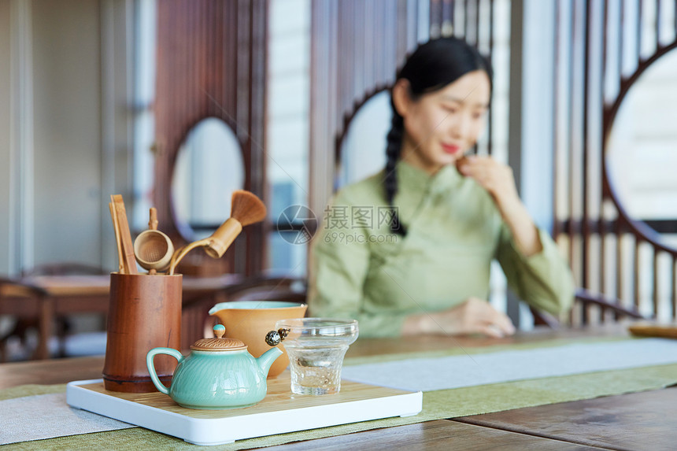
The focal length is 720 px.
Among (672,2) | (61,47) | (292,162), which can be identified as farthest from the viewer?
(61,47)

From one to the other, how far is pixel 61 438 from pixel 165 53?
168 inches

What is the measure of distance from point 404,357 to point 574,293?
1.17m

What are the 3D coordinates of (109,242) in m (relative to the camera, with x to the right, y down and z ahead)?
(-1.79, 0.14, 5.66)

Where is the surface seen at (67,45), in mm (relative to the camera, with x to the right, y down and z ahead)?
(-2046, -1360, 5465)

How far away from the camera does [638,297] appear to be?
8.11 feet

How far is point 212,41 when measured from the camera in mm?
4219

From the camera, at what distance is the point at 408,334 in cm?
150

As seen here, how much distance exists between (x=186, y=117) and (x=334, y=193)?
3.68m

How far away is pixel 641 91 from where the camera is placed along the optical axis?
251 cm

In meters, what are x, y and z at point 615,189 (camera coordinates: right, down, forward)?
(0.96, -0.13, 2.52)

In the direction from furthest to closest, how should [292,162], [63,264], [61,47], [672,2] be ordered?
[61,47], [63,264], [672,2], [292,162]

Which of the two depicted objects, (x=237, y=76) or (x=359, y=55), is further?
(x=237, y=76)

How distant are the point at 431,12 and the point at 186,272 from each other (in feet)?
5.68

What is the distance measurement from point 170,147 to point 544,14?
2.85 meters

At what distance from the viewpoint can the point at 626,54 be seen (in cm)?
250

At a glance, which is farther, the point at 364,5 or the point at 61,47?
the point at 61,47

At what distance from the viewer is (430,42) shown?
158 centimetres

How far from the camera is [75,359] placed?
116 cm

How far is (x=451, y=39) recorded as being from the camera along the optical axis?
5.21ft

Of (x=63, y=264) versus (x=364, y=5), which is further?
(x=63, y=264)

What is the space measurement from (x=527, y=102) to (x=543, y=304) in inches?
46.8

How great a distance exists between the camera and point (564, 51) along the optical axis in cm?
263
